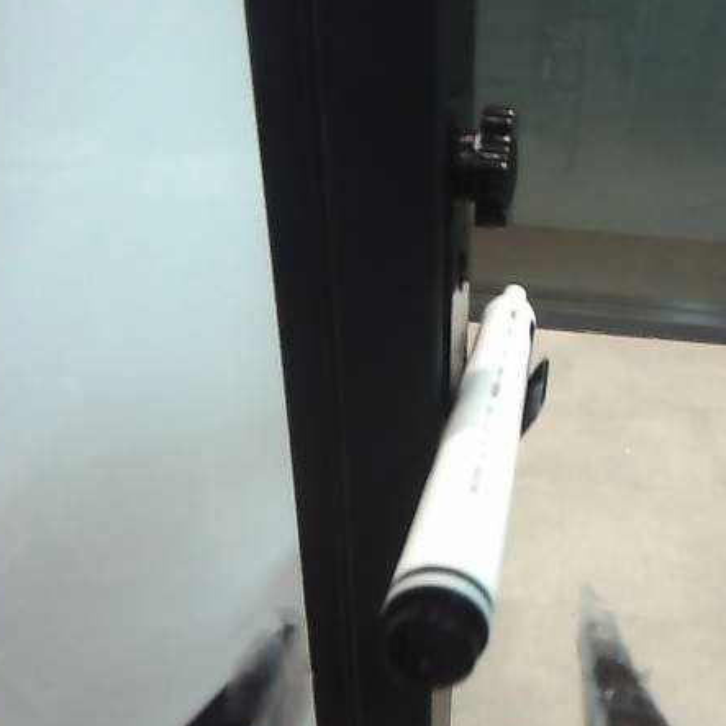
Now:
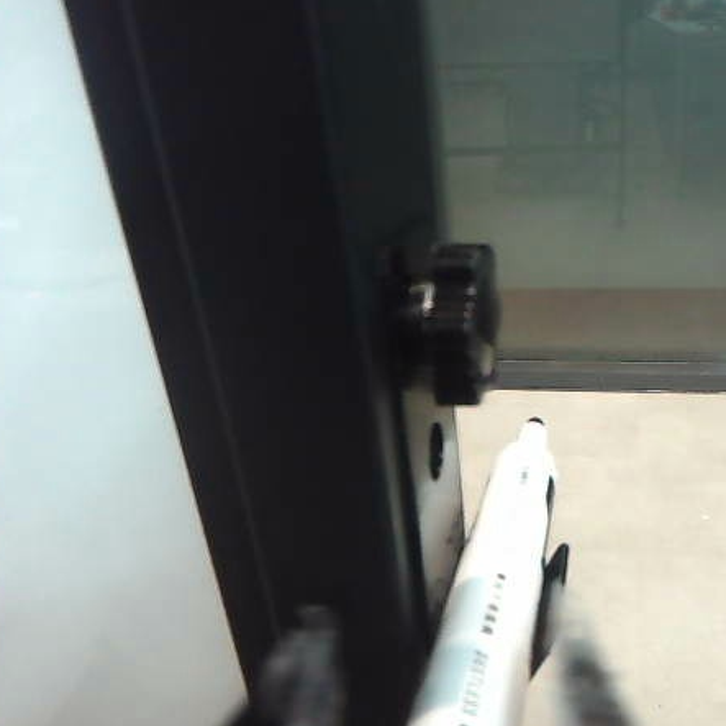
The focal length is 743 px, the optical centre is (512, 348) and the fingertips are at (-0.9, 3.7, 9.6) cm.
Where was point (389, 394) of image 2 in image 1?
[444, 213]
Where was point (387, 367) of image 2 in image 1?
[444, 193]
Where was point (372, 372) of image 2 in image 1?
[438, 191]
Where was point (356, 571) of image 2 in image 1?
[407, 343]
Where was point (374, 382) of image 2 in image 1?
[438, 199]
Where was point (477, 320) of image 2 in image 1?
[510, 162]
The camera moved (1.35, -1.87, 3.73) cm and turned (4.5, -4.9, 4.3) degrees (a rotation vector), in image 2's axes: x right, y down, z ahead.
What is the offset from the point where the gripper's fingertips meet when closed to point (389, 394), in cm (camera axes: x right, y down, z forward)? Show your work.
Same point in image 1: (444, 213)
Lens distortion: small
Without the rotation = (444, 213) rotated by (-4.5, 4.9, -4.3) degrees = (500, 276)
Disparity in y = 276 − 394 = -118 px
Pixels from centre = 276 − 348 = -72 px
Depth = (focal length × move down − pixels from centre × move ahead) ÷ disparity = (743 × (-1.87) − (-72) × 3.73) ÷ (-118) = (-1389.41 − (-268.56)) ÷ (-118) = -1120.85 ÷ (-118) = 9.5 cm
Right of the camera = (x − centre x) × depth ÷ focal length = (389 − 512) × 9.5 ÷ 743 = -1.6 cm
Down from the camera = (y − centre y) × depth ÷ focal length = (394 − 348) × 9.5 ÷ 743 = 0.6 cm
From the fingertips = (right, down, depth) − fingertips = (-1.6, 0.6, 9.5) − (-0.9, 3.7, 9.6) = (-0.7, -3.1, -0.1) cm
Between the fingers? no
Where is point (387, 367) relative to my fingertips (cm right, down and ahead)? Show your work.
Same point in image 1: (444, 193)
Lens distortion: small
Without the rotation = (444, 193) rotated by (-4.5, 4.9, -4.3) degrees = (499, 257)
Disparity in x = 499 − 387 = 112 px
Pixels from centre = 499 − 512 = -13 px
Depth = (focal length × move right − pixels from centre × move ahead) ÷ disparity = (743 × 1.35 − (-13) × 3.73) ÷ 112 = (1003.05 − (-48.49)) ÷ 112 = 1051.54 ÷ 112 = 9.4 cm
Right of the camera = (x − centre x) × depth ÷ focal length = (387 − 512) × 9.4 ÷ 743 = -1.6 cm
Down from the camera = (y − centre y) × depth ÷ focal length = (367 − 348) × 9.4 ÷ 743 = 0.2 cm
From the fingertips = (right, down, depth) − fingertips = (-1.6, 0.2, 9.4) − (-0.9, 3.7, 9.6) = (-0.7, -3.5, -0.2) cm
Between the fingers? no
